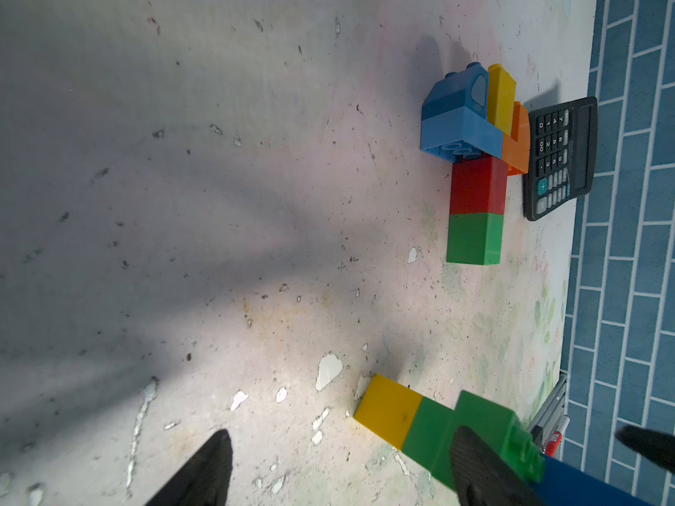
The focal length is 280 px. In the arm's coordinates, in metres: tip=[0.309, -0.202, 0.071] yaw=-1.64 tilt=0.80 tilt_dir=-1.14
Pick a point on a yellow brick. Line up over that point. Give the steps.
Yellow brick: at (389, 406)
Spot straight below the gripper: (261, 371)
Error right in the image ≈ 0.071 m
Error up in the image ≈ -0.035 m
Image right, in the arm's axes = (cos(yaw), sin(yaw)) = (cos(-1.64), sin(-1.64)) = (-0.069, -0.998)
Image up, in the arm's axes = (-sin(yaw), cos(yaw)) = (0.998, -0.069)
Move = error right × image right + error up × image up = 0.071 × (-0.069, -0.998) + (-0.035) × (0.998, -0.069) = (-0.040, -0.068) m
Goal = tip + move = (0.309, -0.202) + (-0.040, -0.068) = (0.269, -0.270) m
Length of the move = √((-0.040)² + (-0.068)²) = 0.079 m
Lined up before the move (within 0.02 m)? 0.079 ≥ 0.02, so no
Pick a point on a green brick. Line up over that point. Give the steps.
Green brick: at (476, 230)
Spot straight below the gripper: (261, 371)
Error right in the image ≈ 0.170 m
Error up in the image ≈ 0.064 m
Image right, in the arm's axes = (cos(yaw), sin(yaw)) = (cos(-1.64), sin(-1.64)) = (-0.069, -0.998)
Image up, in the arm's axes = (-sin(yaw), cos(yaw)) = (0.998, -0.069)
Move = error right × image right + error up × image up = 0.170 × (-0.069, -0.998) + 0.064 × (0.998, -0.069) = (0.052, -0.174) m
Goal = tip + move = (0.309, -0.202) + (0.052, -0.174) = (0.361, -0.376) m
Length of the move = √(0.052² + (-0.174)²) = 0.182 m
Lined up before the move (within 0.02 m)? 0.182 ≥ 0.02, so no
